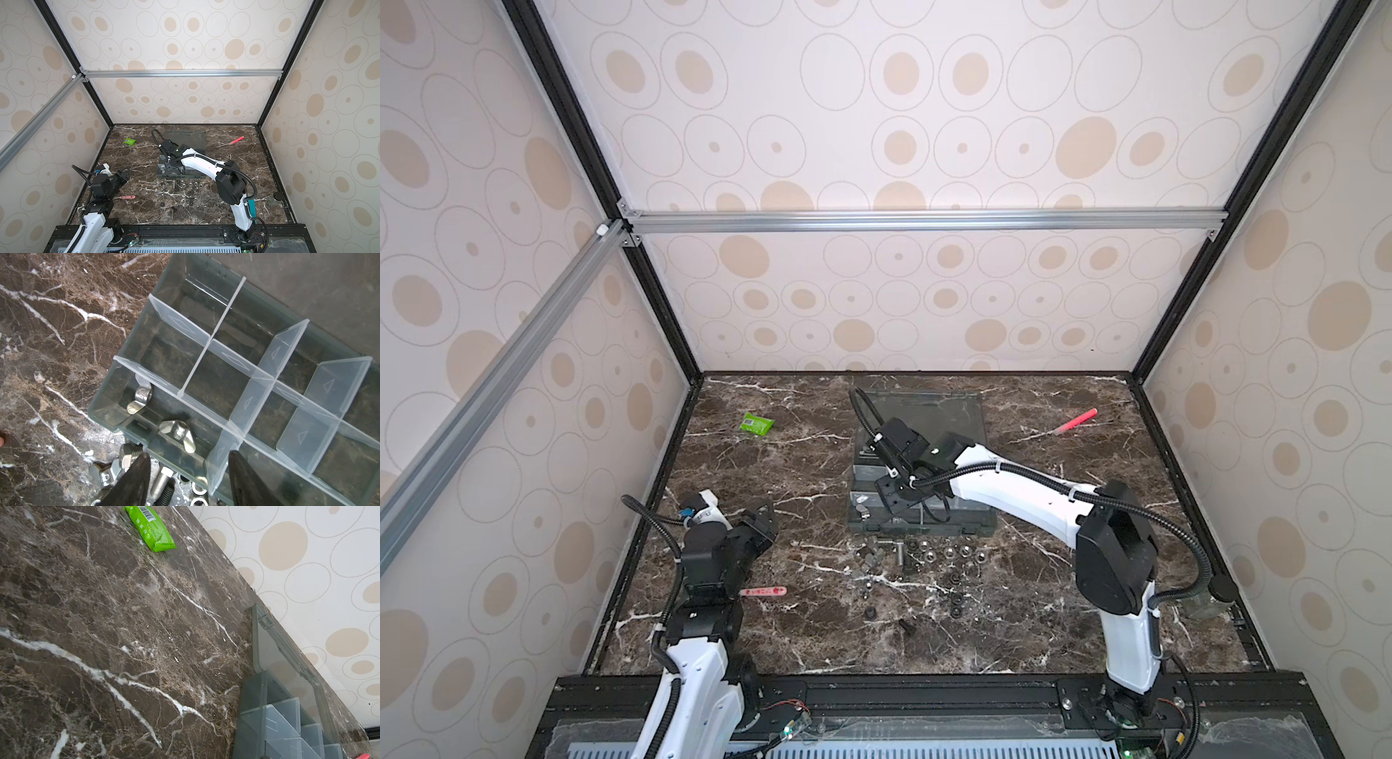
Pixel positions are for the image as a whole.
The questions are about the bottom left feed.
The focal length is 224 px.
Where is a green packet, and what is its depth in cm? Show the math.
Location: (149, 527)
Edges: (140, 534), (161, 519)
Span in the image = sqrt((161 - 140)^2 + (534 - 519)^2) = 26 px
Actual span: about 3.7 cm
Depth = focal length * actual span / span in the image = 224 * 3.7 / 26 = 31.9 cm
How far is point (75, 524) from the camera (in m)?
0.25
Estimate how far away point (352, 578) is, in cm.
52.6
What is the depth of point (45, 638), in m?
0.19
